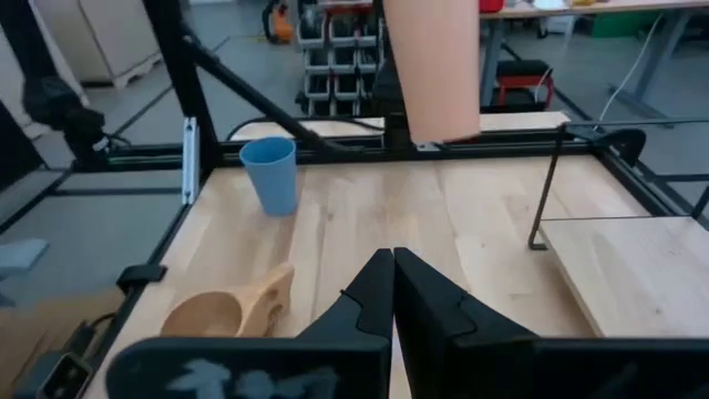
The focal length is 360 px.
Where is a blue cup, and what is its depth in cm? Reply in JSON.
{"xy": [274, 192], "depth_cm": 53.3}
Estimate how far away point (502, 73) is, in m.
2.506
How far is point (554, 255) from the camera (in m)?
0.426
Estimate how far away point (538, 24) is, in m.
4.043
